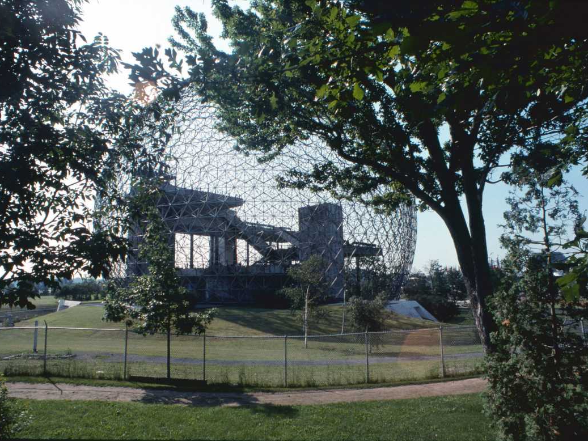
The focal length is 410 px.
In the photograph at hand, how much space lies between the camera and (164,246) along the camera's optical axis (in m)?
13.1

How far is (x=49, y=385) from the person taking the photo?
35.7 ft

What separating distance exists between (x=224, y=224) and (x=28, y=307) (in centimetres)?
3259

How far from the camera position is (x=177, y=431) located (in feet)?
23.2

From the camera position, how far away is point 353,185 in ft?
39.8

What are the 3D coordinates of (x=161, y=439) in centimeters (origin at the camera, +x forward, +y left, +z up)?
(665, 212, -350)

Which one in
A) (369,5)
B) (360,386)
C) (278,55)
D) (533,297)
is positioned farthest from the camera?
(360,386)

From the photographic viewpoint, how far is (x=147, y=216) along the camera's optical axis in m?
6.51

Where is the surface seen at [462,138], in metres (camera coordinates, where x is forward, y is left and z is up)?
(9.10, -3.72, 1.82)

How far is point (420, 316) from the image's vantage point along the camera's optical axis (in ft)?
119

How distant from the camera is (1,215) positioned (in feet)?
15.2

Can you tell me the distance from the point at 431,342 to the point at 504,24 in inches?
816

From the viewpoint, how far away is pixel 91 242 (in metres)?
4.95

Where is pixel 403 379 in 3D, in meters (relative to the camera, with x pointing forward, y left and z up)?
(12.05, -3.19, -4.64)

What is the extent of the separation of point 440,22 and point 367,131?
7.58 metres

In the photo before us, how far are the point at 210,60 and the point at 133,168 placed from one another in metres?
3.12

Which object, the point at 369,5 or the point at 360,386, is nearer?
the point at 369,5

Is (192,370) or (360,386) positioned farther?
(192,370)

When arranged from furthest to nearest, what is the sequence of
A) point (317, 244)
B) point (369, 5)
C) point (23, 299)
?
1. point (317, 244)
2. point (23, 299)
3. point (369, 5)

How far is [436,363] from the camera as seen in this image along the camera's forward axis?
14.3 metres

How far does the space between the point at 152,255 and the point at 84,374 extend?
385 cm

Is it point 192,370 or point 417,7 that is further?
point 192,370

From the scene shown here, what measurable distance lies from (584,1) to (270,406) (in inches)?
344
